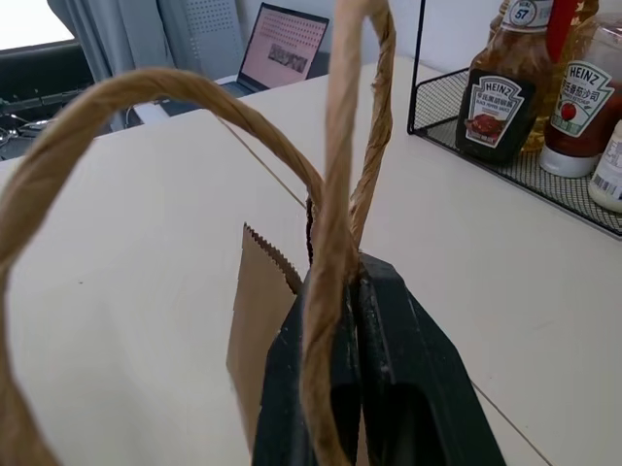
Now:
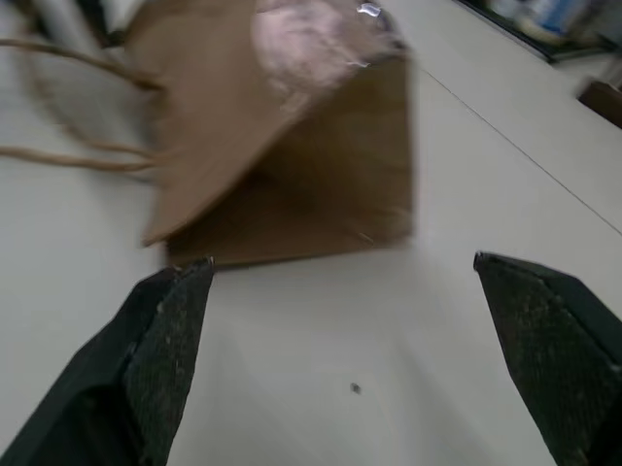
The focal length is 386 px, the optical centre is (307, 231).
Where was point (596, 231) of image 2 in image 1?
out of view
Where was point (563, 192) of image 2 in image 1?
out of view
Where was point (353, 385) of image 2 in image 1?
out of view
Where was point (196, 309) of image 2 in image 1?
on the gripper
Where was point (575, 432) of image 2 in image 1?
on the gripper
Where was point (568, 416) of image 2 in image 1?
on the gripper
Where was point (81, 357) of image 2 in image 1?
on the gripper
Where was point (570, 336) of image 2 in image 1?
on the gripper
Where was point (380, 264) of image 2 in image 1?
out of view
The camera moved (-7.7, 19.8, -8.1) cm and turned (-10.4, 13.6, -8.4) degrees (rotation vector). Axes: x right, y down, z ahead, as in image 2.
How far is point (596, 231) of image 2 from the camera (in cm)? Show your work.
Same point in image 1: out of view, so can't triangulate
Depth ≈ 25.1 cm
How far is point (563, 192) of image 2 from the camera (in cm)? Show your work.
Same point in image 1: out of view, so can't triangulate
Depth ≈ 27.4 cm
